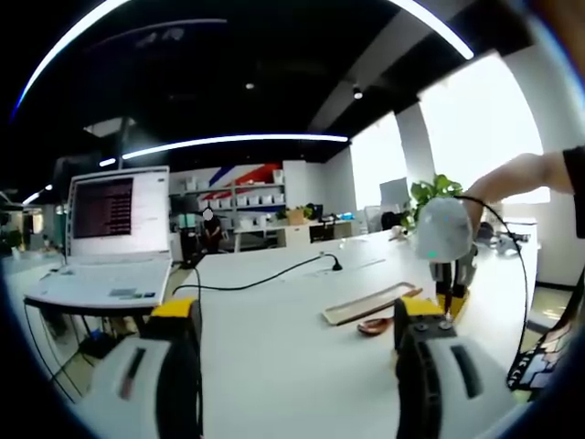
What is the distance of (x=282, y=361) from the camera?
0.211m

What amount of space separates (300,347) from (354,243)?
0.877m

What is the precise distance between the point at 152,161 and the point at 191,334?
5.484 metres

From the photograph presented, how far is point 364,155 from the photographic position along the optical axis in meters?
3.739

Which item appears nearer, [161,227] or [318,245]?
[161,227]

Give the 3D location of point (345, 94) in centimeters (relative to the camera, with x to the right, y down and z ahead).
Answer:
(70.5, -184.7, 245.3)

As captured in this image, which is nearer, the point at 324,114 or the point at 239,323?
the point at 239,323

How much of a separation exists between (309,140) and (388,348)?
15.767ft

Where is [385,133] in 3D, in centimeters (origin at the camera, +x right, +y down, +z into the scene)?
(157.1, -149.8, 300.7)

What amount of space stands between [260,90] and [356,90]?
142.7cm

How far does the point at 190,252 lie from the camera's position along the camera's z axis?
338.7cm

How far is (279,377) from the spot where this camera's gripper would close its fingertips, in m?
0.167

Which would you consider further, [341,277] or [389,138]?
[389,138]

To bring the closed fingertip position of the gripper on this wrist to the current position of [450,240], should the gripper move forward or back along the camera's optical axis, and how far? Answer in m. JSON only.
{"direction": "forward", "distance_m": 0.033}

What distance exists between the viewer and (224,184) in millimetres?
4750

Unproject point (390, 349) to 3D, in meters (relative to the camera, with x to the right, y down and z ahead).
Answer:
(0.132, 0.193, 0.201)

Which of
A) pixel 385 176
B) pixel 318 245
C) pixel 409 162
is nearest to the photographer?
pixel 318 245

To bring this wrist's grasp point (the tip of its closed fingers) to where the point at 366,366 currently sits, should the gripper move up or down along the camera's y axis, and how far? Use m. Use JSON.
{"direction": "down", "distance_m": 0.147}

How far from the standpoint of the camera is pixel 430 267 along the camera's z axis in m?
0.237

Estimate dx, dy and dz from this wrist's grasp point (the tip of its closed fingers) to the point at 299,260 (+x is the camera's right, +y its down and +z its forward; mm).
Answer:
(4, 144, 693)

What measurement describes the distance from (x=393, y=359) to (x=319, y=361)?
103 mm

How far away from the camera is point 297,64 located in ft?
6.354

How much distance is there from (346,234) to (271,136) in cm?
234.5

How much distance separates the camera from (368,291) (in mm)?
421

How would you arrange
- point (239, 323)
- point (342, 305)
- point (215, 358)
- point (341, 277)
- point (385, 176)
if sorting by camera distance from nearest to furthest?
1. point (215, 358)
2. point (239, 323)
3. point (342, 305)
4. point (341, 277)
5. point (385, 176)

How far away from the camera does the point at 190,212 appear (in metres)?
3.302

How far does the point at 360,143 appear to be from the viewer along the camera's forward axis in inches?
149.87
